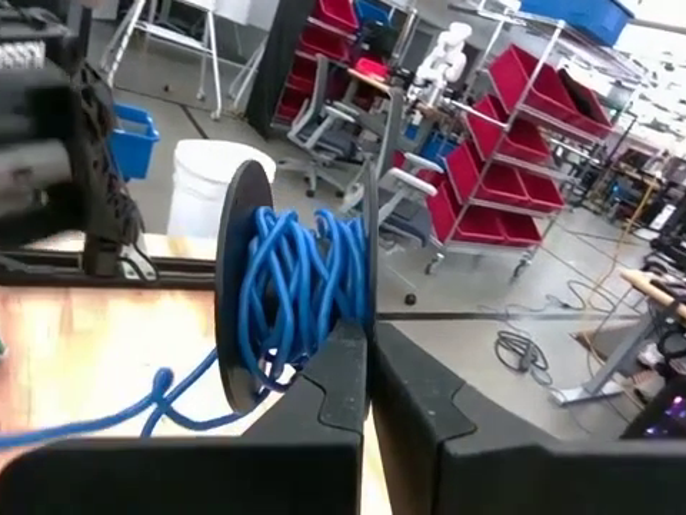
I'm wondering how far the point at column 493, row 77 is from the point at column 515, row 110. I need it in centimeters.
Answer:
34.6 cm
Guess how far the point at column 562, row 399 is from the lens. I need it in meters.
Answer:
2.516 m
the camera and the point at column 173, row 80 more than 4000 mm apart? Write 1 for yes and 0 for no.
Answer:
1
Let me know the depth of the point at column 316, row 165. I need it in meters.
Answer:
4.124 m
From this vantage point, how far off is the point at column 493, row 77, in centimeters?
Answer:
311.7 cm
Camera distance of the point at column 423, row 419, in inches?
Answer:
2.6 in
